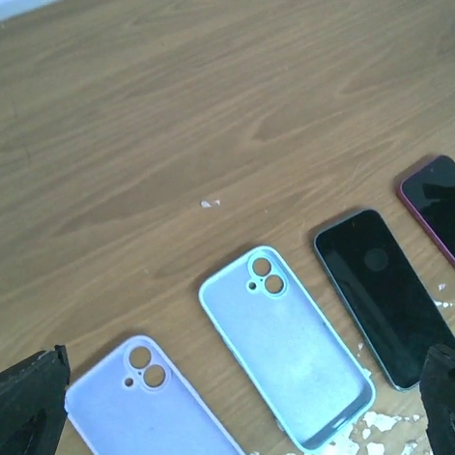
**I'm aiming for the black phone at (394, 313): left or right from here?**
Right.

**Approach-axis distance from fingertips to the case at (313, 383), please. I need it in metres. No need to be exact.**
0.14 m.

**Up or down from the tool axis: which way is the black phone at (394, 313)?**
Down.

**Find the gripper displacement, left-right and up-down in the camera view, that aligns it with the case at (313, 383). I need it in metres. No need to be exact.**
Right: 0.06 m, down: 0.16 m.

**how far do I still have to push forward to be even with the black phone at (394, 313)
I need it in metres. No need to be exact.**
0.19 m.

